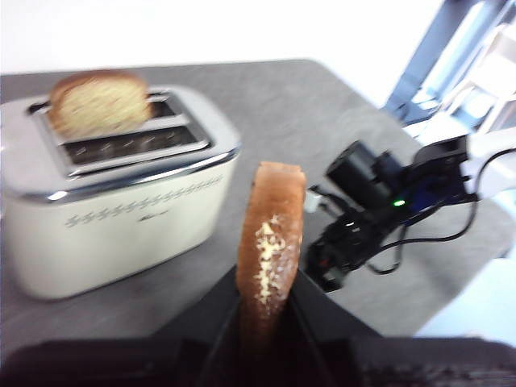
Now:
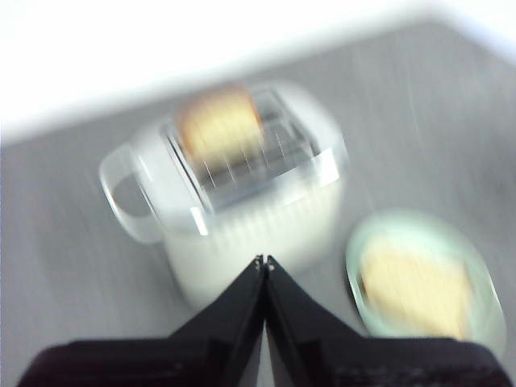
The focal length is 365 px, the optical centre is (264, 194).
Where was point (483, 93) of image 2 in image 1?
[348, 125]
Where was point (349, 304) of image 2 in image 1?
hidden
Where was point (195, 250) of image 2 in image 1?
[47, 238]
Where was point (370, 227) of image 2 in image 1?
hidden
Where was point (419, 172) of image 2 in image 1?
hidden
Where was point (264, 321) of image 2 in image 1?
on the gripper
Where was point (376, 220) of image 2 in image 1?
hidden
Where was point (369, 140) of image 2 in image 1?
[252, 151]
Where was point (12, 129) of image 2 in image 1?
out of view
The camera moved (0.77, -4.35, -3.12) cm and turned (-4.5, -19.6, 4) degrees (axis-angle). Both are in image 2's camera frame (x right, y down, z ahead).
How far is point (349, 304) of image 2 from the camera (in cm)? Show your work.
Match in image 1: hidden, so can't triangulate
Depth: about 52.0 cm
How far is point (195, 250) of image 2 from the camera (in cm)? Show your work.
Match in image 1: (47, 238)
Lens distortion: small
With the camera's turn undone = (47, 238) rotated by (4.5, 19.6, -4) degrees = (195, 214)
Disparity in y = 214 - 250 = -36 px
Pixels from centre = 214 - 194 = 20 px
Depth = (focal length * move down - pixels from centre * move ahead) / disparity = (365 * (-4.35) - 20 * (-3.12)) / (-36) = (-1587.75 - (-62.4)) / (-36) = -1525.35 / (-36) = 42.4 cm
